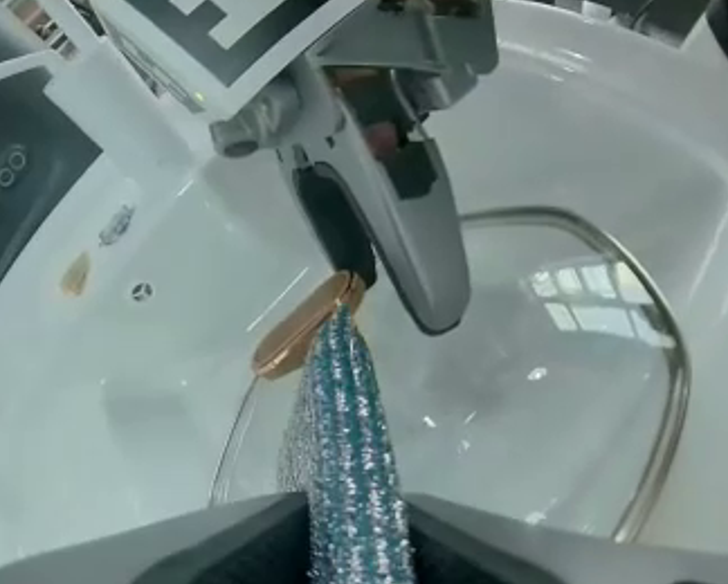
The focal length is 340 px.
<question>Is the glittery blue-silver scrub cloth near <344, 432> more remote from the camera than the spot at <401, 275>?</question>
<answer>no</answer>
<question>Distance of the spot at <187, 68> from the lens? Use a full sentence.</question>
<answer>The spot at <187, 68> sits 8.5 centimeters from the camera.</answer>
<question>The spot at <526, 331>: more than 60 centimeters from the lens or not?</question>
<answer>no</answer>
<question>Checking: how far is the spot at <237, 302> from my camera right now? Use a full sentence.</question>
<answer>The depth of the spot at <237, 302> is 31.7 centimeters.</answer>
